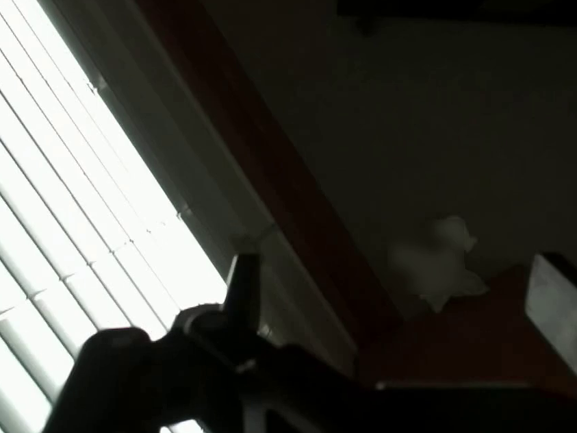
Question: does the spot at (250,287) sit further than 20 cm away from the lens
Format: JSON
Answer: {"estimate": false}

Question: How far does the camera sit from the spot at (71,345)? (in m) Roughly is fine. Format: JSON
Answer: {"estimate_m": 0.49}

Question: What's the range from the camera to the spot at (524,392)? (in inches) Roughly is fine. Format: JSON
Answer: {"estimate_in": 4}

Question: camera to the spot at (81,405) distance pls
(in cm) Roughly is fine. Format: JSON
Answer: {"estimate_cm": 9}

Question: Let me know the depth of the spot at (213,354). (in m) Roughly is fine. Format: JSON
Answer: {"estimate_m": 0.10}

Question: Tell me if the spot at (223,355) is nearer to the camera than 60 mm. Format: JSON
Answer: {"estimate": false}

